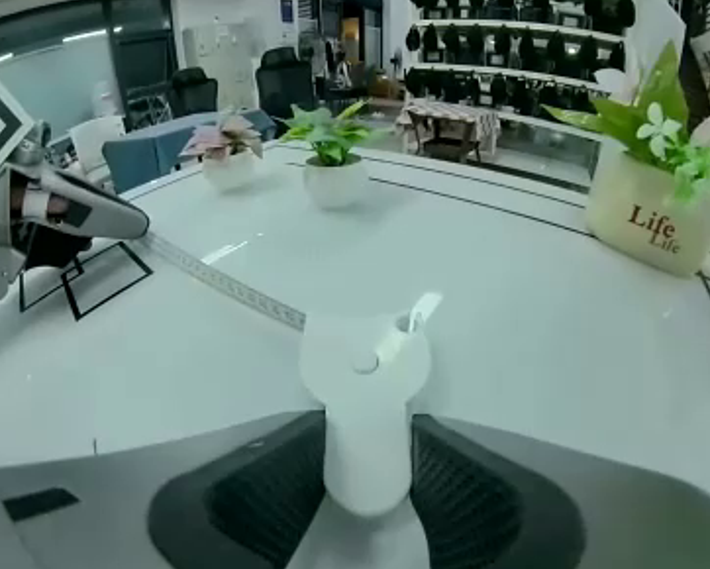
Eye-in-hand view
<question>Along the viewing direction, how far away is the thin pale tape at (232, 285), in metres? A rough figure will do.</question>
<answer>0.20 m.</answer>
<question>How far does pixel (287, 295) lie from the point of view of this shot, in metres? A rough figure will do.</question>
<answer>0.19 m.</answer>
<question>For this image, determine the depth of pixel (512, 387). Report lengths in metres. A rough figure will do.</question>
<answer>0.13 m.</answer>
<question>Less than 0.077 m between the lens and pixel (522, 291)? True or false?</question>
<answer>False.</answer>
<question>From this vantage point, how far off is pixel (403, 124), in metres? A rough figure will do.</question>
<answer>2.22 m.</answer>
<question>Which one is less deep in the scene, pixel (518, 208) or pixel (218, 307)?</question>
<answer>Pixel (218, 307).</answer>
